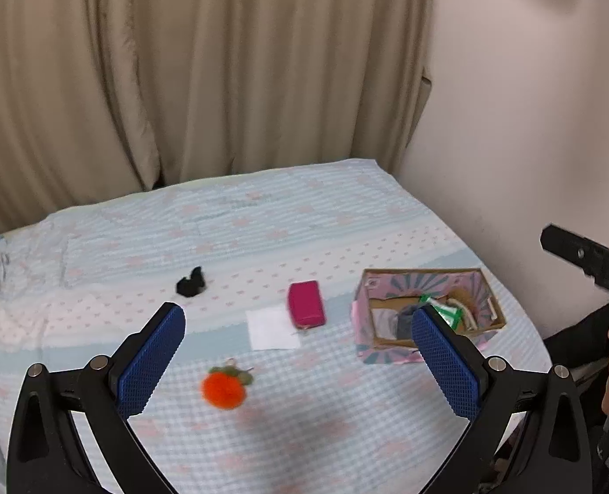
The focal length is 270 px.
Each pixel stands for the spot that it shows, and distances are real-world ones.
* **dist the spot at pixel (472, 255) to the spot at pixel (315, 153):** 712 mm
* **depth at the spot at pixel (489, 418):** 47 mm
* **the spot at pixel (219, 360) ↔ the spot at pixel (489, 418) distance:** 519 mm
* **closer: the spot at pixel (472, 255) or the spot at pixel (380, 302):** The spot at pixel (380, 302)
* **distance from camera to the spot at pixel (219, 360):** 484 mm
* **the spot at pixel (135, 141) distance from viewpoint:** 704 mm
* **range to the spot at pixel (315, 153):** 1053 mm
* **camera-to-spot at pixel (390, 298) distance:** 614 mm
